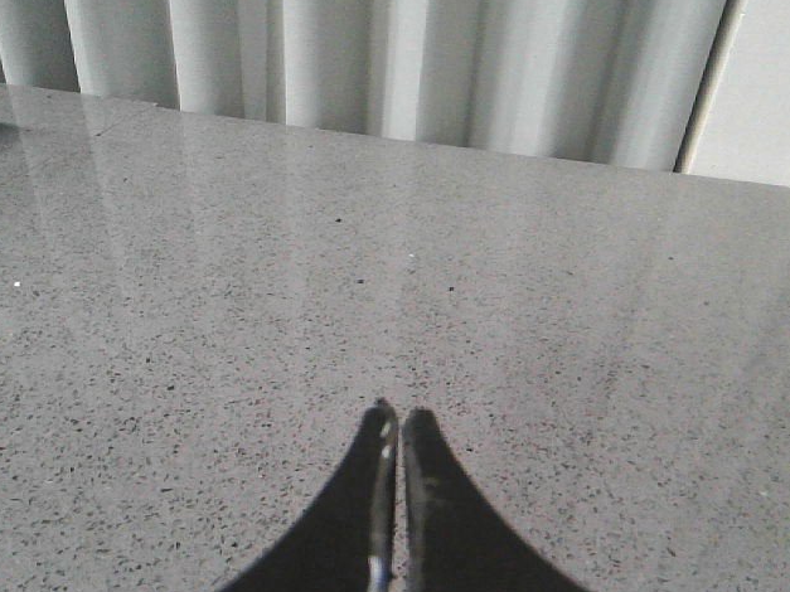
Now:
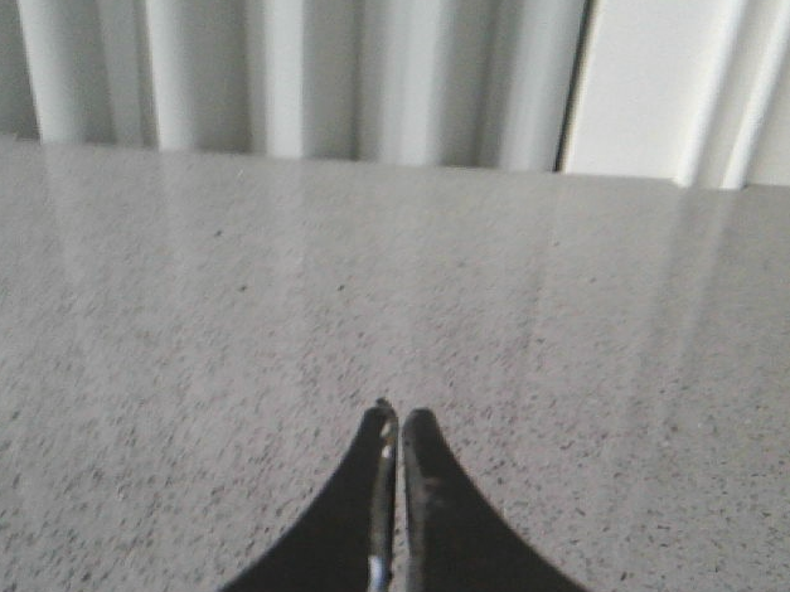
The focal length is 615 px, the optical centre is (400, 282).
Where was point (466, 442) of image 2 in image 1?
[565, 466]
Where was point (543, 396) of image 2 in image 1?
[644, 425]
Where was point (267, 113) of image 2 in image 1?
[386, 96]
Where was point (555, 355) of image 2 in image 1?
[659, 383]
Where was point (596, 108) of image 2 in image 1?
[727, 111]
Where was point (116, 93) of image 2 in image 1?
[248, 69]
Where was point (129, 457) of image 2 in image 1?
[265, 440]
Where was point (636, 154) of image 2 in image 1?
[765, 161]
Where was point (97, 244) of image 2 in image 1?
[232, 225]
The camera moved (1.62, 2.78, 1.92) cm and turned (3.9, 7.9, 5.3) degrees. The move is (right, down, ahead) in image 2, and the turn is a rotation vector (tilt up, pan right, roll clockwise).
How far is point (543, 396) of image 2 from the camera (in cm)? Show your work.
Same point in image 1: (644, 425)
Lens distortion: small
Without the rotation = (644, 425) rotated by (-3.9, -7.9, -5.3) degrees = (567, 444)
Disparity in y = 444 - 396 = 48 px
Pixels from centre = 444 - 282 = 162 px
Depth = (focal length · move down - pixels from centre · move ahead) / disparity = (615 · 2.78 - 162 · 1.92) / 48 = (1709.7 - 311.04) / 48 = 1398.66 / 48 = 29.1 cm
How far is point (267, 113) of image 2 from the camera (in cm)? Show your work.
Same point in image 1: (386, 96)
Lens distortion: small
Without the rotation = (386, 96) rotated by (-3.9, -7.9, -5.3) degrees = (286, 144)
Disparity in y = 144 - 113 = 31 px
Pixels from centre = 144 - 282 = -138 px
Depth = (focal length · move down - pixels from centre · move ahead) / disparity = (615 · 2.78 - (-138) · 1.92) / 31 = (1709.7 - (-264.96)) / 31 = 1974.66 / 31 = 63.7 cm
